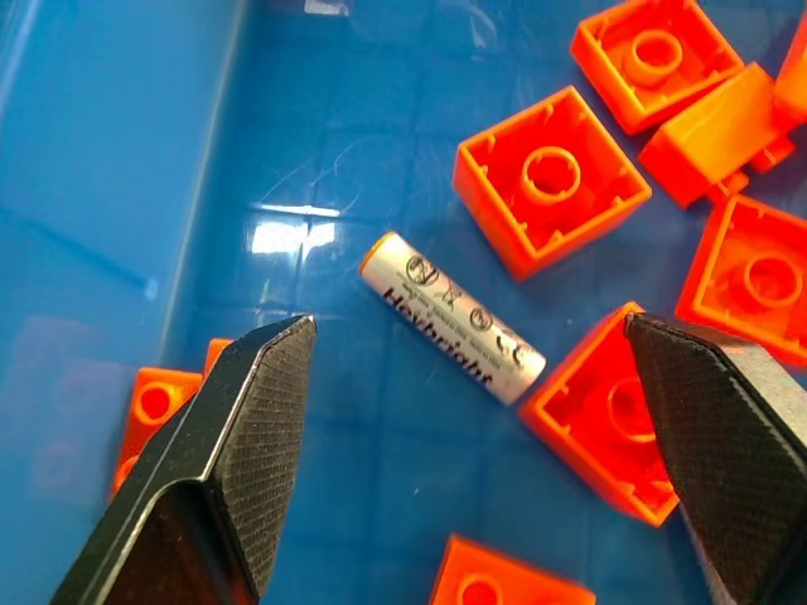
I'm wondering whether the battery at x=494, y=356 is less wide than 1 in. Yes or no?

yes

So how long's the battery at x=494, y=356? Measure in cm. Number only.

5.1

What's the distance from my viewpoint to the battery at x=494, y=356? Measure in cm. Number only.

12.2

